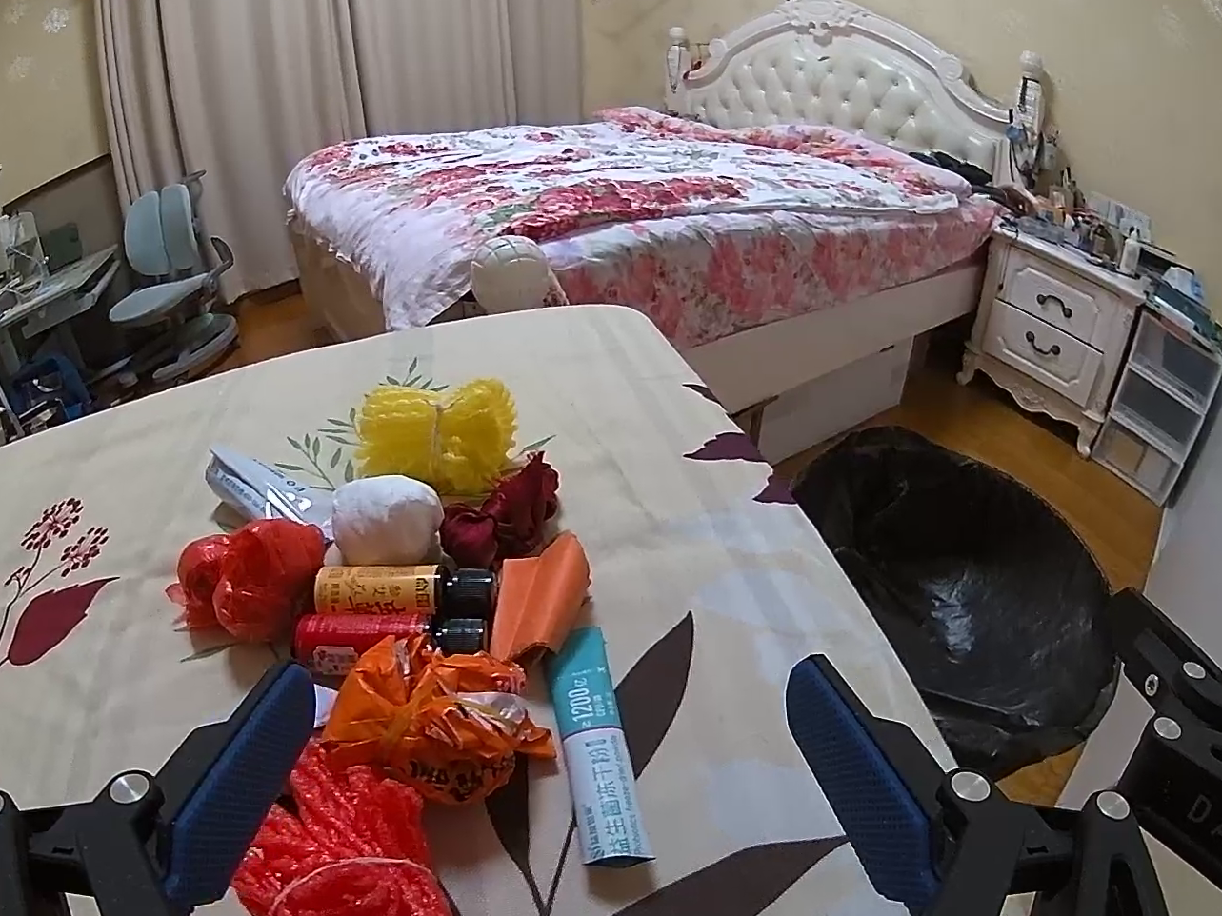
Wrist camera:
Could you estimate how far the teal-and-white tube is from the camera?
About 16.4 centimeters
Distance from camera: which is greater, the floral-cloth table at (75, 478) or the white paper wad?
The floral-cloth table
Planning a pinch grasp: is the teal-and-white tube narrower than the 0.83 centimeters finger gap? Answer yes or no.
No
distance camera the desk chair
About 196.8 centimeters
